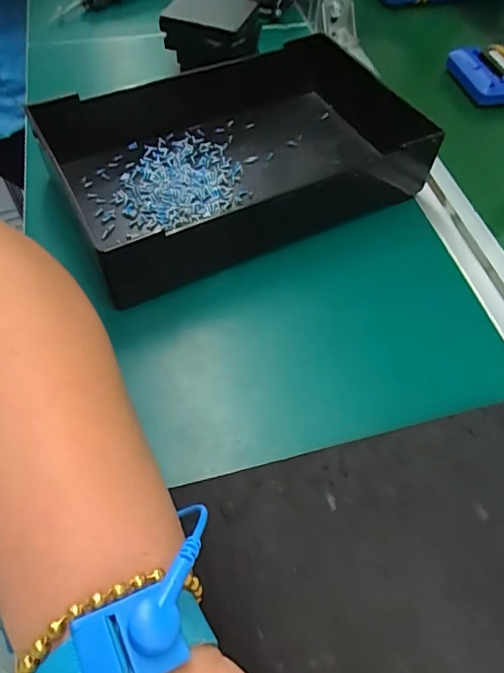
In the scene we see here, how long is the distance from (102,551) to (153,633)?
0.033 metres

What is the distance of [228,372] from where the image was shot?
30.7 cm

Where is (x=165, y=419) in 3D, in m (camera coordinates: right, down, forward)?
(-0.049, 0.047, 0.283)

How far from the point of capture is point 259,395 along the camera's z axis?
0.298 m

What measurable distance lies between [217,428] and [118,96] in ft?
0.897

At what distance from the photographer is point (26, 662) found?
0.163 meters

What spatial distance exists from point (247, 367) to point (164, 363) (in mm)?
52

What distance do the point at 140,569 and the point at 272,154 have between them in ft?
1.085

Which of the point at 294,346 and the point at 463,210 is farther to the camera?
the point at 463,210

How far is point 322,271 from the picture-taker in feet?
1.131

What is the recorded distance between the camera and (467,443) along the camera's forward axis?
27.0 cm

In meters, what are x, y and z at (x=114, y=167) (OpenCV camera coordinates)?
(-0.106, -0.130, 0.387)

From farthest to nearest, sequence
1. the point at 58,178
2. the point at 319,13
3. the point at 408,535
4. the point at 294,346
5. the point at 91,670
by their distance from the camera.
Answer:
the point at 319,13, the point at 58,178, the point at 294,346, the point at 408,535, the point at 91,670

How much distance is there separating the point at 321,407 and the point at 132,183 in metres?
0.225

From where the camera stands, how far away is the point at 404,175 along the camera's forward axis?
0.365 m

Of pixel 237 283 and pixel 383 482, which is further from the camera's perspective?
pixel 237 283

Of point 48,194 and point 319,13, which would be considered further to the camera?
point 319,13

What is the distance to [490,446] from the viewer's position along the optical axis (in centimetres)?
26.8

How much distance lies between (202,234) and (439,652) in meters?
0.248

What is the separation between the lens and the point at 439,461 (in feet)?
0.866

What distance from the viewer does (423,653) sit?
216mm

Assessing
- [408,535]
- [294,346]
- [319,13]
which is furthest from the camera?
[319,13]

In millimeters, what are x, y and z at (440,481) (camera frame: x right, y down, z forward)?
(97, 75, 258)
